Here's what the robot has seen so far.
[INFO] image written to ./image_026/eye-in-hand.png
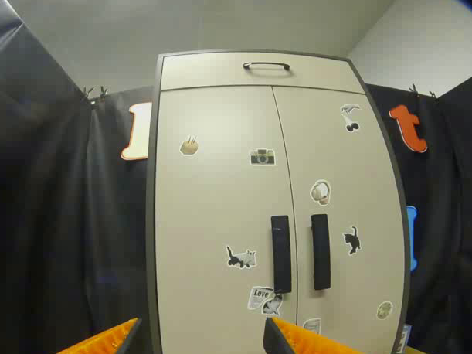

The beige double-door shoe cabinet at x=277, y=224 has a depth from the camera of 0.38 m.
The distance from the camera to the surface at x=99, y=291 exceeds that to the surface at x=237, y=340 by 0.36 m.
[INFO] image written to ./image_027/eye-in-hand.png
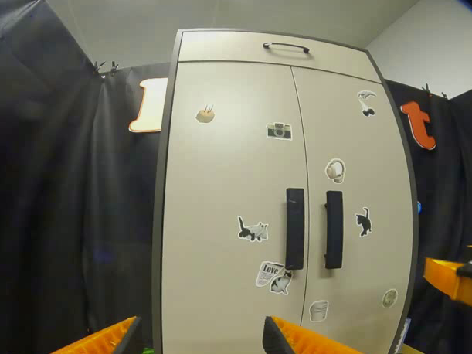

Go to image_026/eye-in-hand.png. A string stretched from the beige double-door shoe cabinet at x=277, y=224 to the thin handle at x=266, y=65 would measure 0.43 m.
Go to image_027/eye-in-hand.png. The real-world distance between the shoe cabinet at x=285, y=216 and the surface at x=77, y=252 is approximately 0.74 m.
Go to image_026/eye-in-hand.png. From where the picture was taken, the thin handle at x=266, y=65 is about 0.55 m away.
